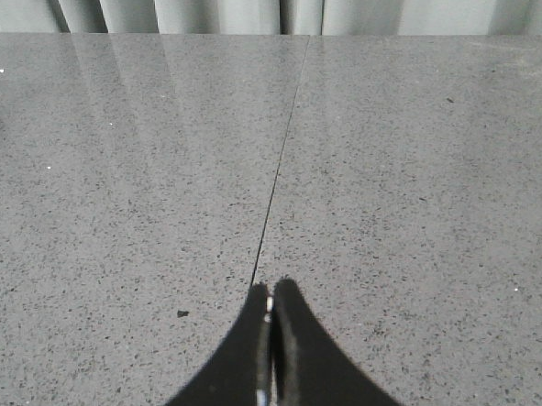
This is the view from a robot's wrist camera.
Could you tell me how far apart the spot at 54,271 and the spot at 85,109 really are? Approximately 25.0 cm
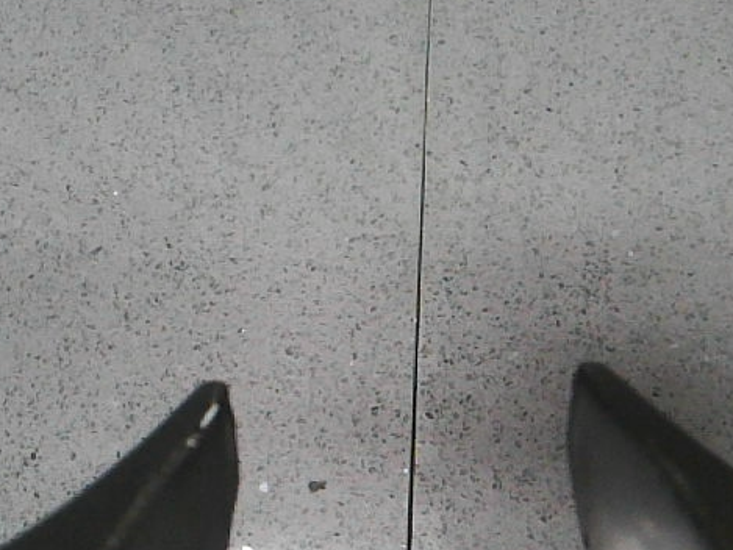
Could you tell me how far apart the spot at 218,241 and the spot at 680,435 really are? Approximately 29.9 cm
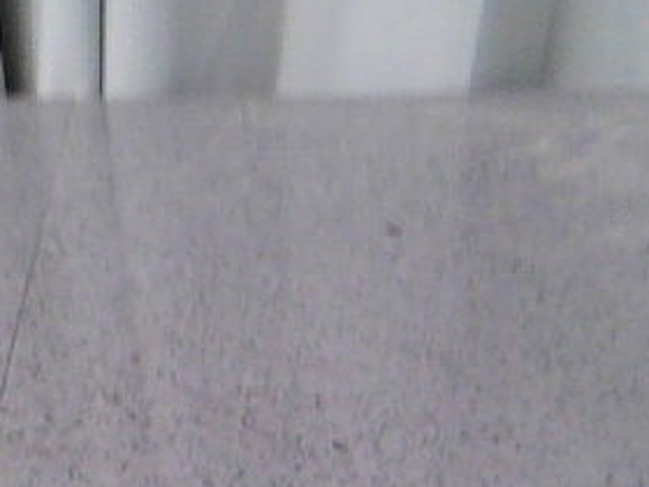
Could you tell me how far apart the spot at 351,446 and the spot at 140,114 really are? Approximately 33.9 cm
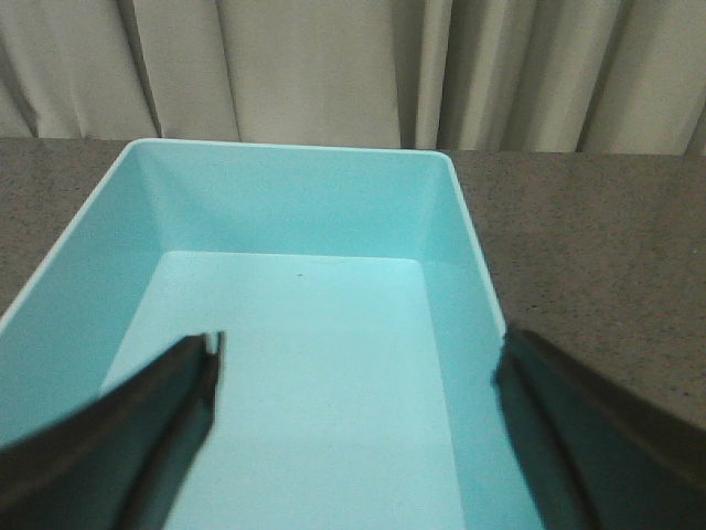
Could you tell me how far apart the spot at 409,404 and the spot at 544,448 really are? Approximately 26.1 cm
